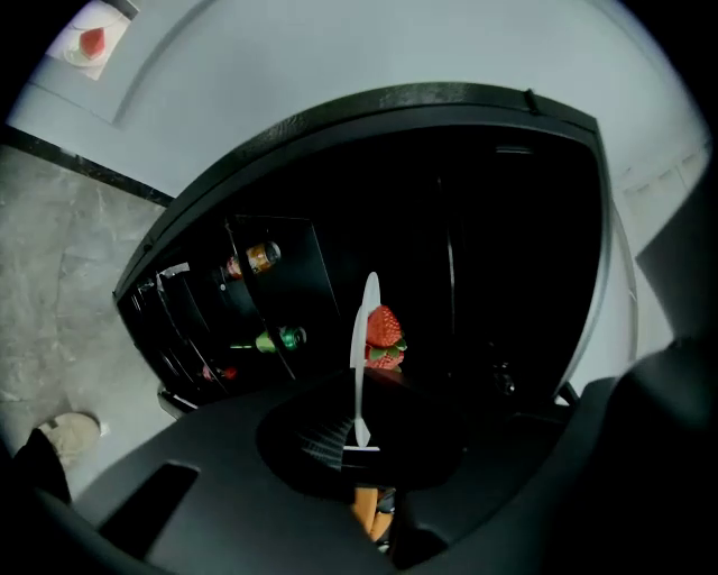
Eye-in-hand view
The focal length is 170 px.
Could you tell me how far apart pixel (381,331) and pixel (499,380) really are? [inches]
8.4 inches

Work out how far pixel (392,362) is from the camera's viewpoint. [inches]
5.2 inches

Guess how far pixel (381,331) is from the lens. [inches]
5.3 inches

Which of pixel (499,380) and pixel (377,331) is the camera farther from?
pixel (499,380)

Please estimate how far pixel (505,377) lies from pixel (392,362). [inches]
7.9 inches

